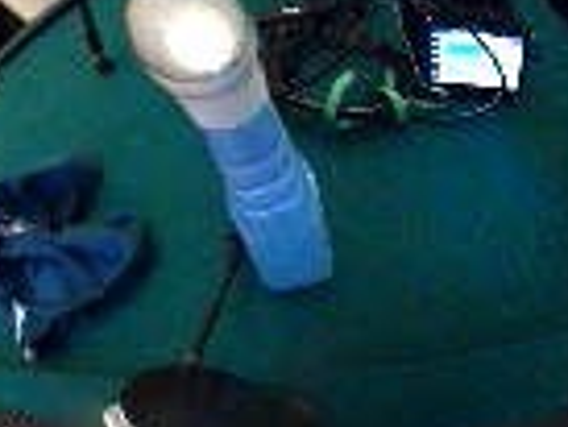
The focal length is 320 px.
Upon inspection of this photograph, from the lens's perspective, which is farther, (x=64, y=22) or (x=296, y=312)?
(x=64, y=22)

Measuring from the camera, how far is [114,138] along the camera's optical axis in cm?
46.7

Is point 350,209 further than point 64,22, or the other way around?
point 64,22

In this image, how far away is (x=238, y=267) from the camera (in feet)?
1.07

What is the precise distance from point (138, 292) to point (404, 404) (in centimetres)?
28.4

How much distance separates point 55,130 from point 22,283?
0.38 metres

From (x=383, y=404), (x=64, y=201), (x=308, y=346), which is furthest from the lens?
(x=64, y=201)

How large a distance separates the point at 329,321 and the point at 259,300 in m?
0.07

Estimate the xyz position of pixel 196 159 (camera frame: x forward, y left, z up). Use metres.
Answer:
(0.403, 0.104, 0.070)

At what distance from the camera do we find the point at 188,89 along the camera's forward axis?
0.11 meters

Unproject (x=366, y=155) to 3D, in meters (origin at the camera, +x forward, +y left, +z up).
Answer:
(0.358, -0.087, 0.060)

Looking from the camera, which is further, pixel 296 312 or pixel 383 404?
pixel 296 312

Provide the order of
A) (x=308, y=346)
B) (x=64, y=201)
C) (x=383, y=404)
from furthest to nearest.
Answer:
(x=64, y=201) → (x=308, y=346) → (x=383, y=404)

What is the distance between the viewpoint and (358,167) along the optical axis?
353 millimetres

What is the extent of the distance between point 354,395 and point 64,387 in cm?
25.9

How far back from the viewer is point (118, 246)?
1.050 feet

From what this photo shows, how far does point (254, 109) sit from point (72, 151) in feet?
1.60

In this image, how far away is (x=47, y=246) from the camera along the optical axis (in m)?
0.30

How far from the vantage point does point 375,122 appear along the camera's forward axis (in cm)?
36.6

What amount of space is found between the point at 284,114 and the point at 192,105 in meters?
0.29

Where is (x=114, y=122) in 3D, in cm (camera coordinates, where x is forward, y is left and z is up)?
(48.6, 26.3, 16.5)

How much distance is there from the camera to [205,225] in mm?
356

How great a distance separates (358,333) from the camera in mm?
279
